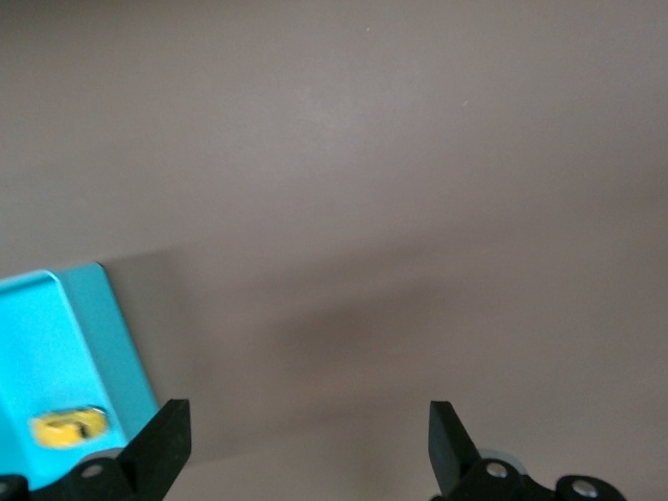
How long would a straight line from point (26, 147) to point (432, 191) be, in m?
0.549

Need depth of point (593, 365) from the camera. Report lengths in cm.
58.9

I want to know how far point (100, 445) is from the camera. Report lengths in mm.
622

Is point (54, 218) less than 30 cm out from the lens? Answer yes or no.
No

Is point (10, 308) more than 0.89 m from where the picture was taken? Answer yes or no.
No

